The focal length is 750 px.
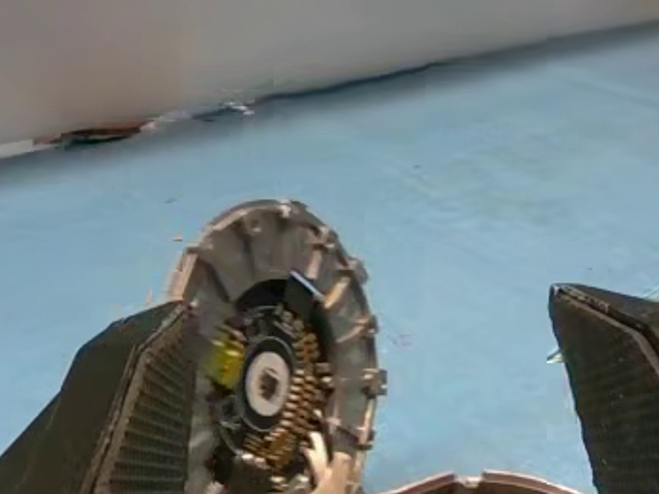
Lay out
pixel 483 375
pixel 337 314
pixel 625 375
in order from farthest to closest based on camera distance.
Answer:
pixel 483 375 → pixel 337 314 → pixel 625 375

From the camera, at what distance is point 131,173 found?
1.602 ft

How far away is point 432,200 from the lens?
44.7 centimetres

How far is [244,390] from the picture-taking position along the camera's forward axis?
17.1 cm

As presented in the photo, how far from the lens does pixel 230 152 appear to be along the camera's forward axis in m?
0.521

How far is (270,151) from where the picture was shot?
522 mm

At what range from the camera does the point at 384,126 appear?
56.0 centimetres

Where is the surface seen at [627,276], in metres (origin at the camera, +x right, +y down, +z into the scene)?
(0.145, 0.014, 0.369)

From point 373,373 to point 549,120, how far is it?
1.360ft

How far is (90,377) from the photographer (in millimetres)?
80

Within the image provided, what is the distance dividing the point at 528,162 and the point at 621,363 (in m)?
0.428

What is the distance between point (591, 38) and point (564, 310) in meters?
0.771

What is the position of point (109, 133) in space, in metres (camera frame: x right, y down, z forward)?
(-0.164, -0.084, 0.549)

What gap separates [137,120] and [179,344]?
0.492m

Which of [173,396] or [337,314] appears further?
[337,314]

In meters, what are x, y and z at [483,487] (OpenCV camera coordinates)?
(0.042, 0.066, 0.208)

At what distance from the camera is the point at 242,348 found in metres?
0.169

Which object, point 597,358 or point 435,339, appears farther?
point 435,339

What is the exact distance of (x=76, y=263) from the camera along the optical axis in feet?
1.258

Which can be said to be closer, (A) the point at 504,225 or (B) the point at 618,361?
(B) the point at 618,361

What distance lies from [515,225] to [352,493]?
0.255 meters

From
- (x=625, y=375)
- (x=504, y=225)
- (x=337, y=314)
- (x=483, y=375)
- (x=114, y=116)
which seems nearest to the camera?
(x=625, y=375)

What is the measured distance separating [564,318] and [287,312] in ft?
0.295
